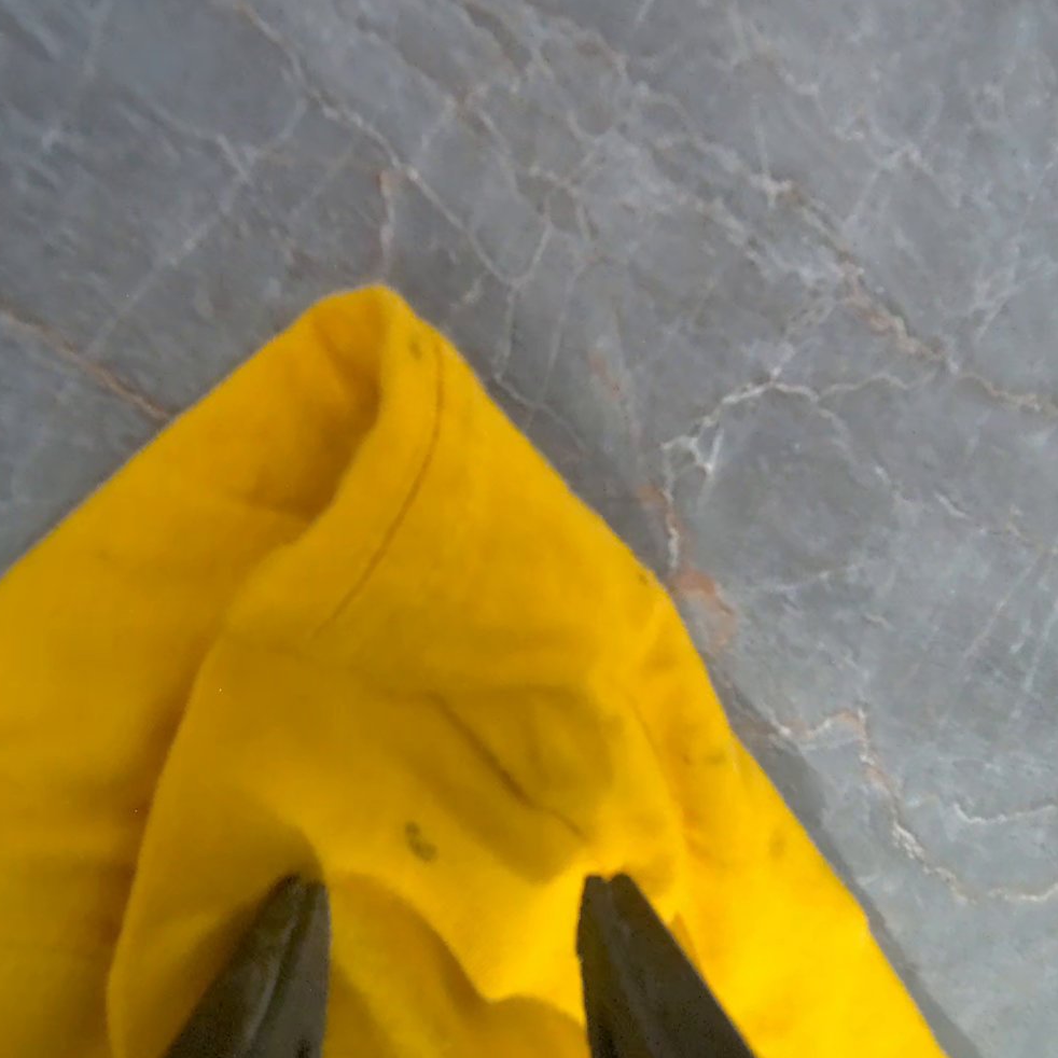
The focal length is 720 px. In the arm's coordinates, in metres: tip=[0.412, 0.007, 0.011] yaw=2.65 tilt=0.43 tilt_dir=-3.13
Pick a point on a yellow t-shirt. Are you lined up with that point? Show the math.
Yellow t-shirt: at (331, 657)
Spot straight below the gripper: (452, 901)
Gap right in the image ~ -0.014 m
Gap up in the image ~ 0.035 m
Image right, in the arm's axes = (cos(yaw), sin(yaw)) = (cos(2.65), sin(2.65)) = (-0.882, 0.472)
Image up, in the arm's axes = (-sin(yaw), cos(yaw)) = (-0.472, -0.882)
Move = gap right * image right + gap up * image up = -0.014 * (-0.882, 0.472) + 0.035 * (-0.472, -0.882) = (-0.004, -0.037) m
Target = tip + move = (0.412, 0.007) + (-0.004, -0.037) = (0.408, -0.030) m
Distance to move = sqrt((-0.004)**2 + (-0.037)**2) = 0.037 m
Lined up (within 0.02 m)? 0.037 >= 0.02, so no
